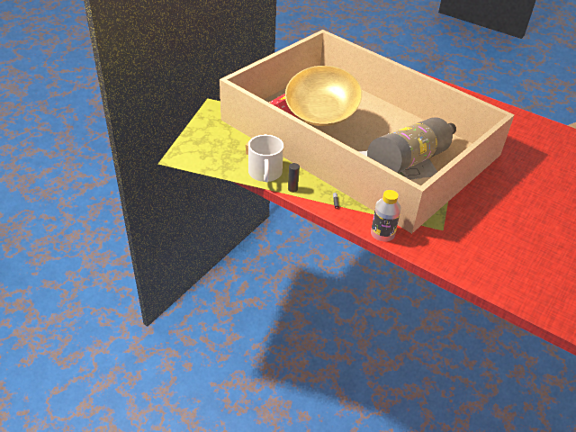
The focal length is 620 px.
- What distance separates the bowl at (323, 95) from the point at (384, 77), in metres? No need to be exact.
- 0.2 m.
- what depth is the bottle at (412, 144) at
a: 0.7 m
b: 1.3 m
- b: 1.3 m
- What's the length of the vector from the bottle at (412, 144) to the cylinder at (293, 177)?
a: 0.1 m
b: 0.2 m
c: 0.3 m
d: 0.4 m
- c: 0.3 m
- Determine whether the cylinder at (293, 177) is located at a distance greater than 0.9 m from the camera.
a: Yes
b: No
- a: Yes
